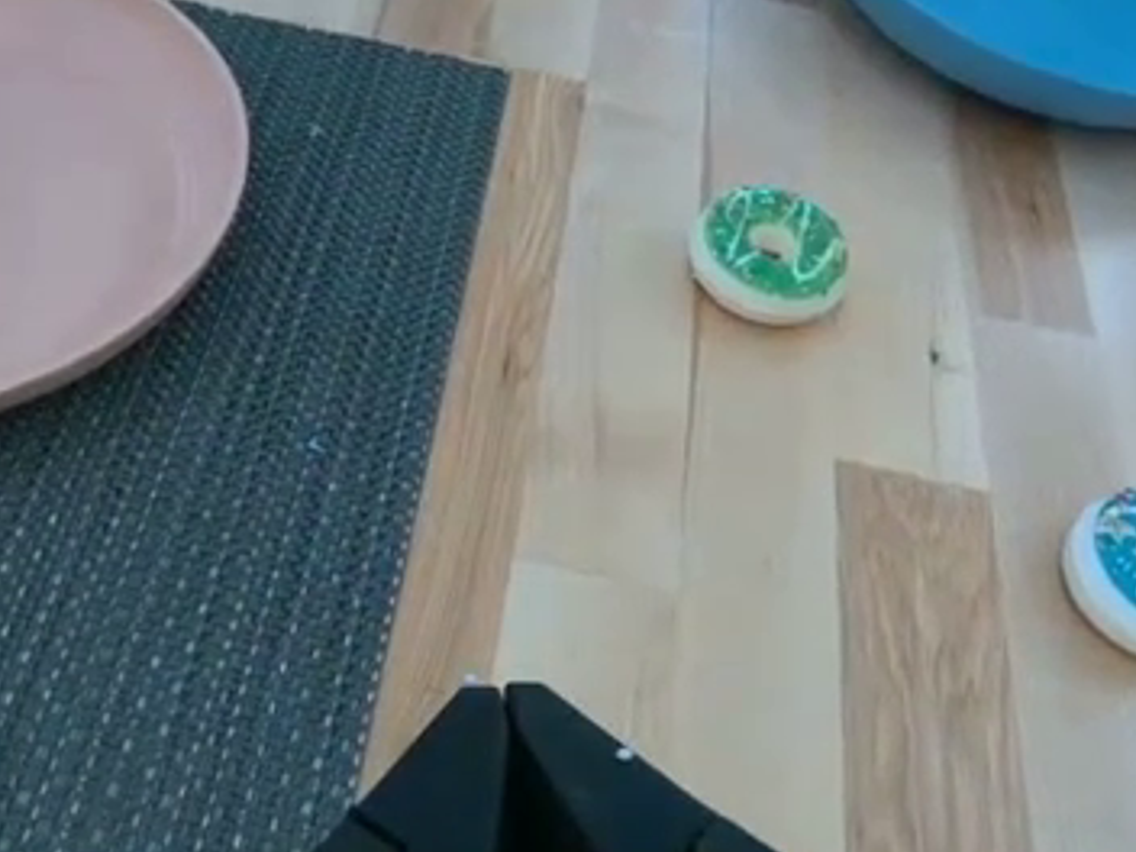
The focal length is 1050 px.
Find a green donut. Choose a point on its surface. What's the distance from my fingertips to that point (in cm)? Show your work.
Where the fingertips would meet: pixel (511, 737), depth ≈ 11.0 cm
Green donut: pixel (789, 269), depth ≈ 31.1 cm
Forward = object depth - fingertip depth = 31.1 - 11.0 = 20.1 cm
Right of the fingertips ≈ 10.2 cm
Down from the fingertips ≈ -10.4 cm
Straight-line distance = sqrt(forward^2 + right^2 + down^2) = sqrt(20.1^2 + 10.2^2 + (-10.4)^2) = 24.8 cm
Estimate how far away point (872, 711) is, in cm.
26.0
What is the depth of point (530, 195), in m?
0.340
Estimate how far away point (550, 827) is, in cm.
7.9
